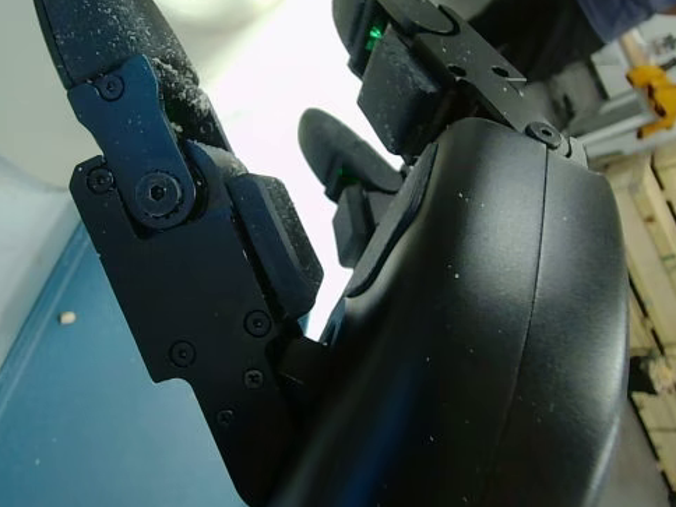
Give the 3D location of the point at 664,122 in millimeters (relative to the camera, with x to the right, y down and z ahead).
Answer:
(1739, -700, 2206)

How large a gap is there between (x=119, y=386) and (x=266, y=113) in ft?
0.78

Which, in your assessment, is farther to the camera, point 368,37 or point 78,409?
point 78,409

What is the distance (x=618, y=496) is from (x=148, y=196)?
2865 millimetres

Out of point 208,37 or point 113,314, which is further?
point 113,314

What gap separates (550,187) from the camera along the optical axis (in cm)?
7.3

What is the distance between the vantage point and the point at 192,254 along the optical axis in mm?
71

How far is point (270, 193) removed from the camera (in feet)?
0.24

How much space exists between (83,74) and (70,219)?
185 millimetres

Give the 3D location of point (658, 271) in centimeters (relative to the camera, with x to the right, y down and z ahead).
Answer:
(165.6, 9.1, 221.3)

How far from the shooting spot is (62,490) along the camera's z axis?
19.7cm

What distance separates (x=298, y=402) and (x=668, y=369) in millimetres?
2963

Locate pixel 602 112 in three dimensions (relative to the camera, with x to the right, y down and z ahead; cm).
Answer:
(165.3, -88.1, 258.2)

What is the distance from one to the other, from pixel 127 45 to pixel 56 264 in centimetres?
18.7

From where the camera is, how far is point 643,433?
2593 millimetres

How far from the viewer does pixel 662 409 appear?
246.3 centimetres

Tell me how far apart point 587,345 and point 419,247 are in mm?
27

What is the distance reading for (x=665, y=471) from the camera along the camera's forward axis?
8.449 feet

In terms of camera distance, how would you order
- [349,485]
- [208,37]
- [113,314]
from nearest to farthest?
[349,485] < [208,37] < [113,314]

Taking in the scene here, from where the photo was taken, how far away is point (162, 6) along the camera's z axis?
118 mm

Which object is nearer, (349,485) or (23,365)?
(349,485)

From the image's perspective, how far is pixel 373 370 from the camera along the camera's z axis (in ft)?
0.20

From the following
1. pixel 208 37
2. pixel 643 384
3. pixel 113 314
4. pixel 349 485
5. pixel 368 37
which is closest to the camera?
pixel 349 485
